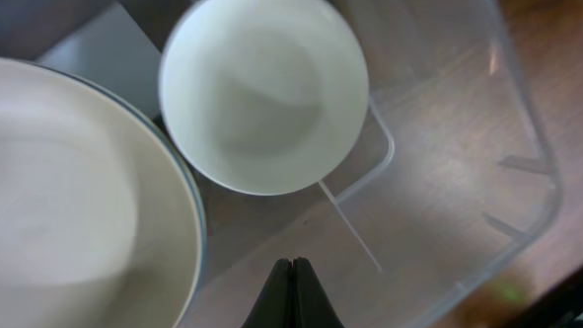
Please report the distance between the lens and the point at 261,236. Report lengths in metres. 0.278
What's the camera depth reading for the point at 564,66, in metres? 0.307
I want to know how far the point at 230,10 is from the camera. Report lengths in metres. 0.195
